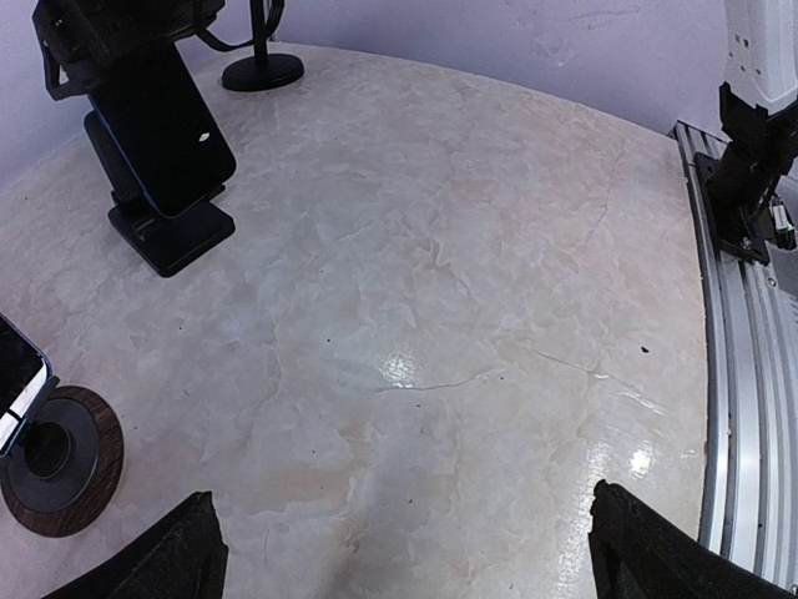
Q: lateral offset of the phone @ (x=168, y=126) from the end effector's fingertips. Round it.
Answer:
15 cm left
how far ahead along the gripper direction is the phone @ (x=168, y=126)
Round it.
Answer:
21 cm
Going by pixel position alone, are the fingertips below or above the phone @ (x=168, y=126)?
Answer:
below
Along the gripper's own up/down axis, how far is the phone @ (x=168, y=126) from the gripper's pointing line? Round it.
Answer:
8 cm up
